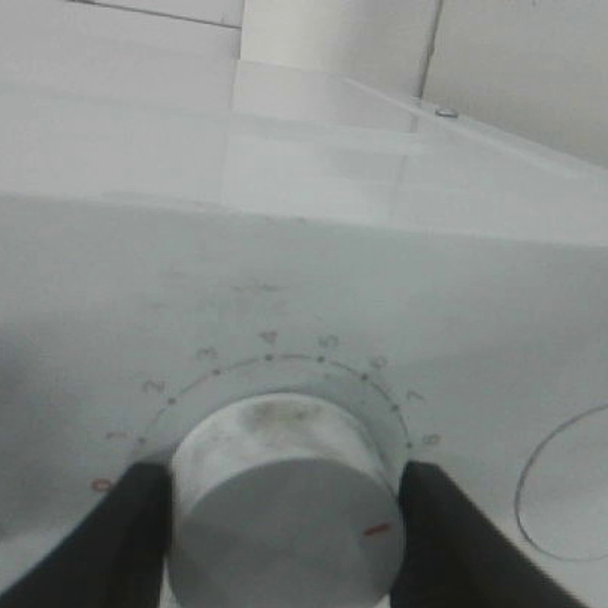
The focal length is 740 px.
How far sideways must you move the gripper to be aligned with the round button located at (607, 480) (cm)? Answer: 5.8 right
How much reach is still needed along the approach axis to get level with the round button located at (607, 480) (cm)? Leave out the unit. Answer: 1.2
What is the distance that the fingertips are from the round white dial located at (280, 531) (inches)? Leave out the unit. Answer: 0.6
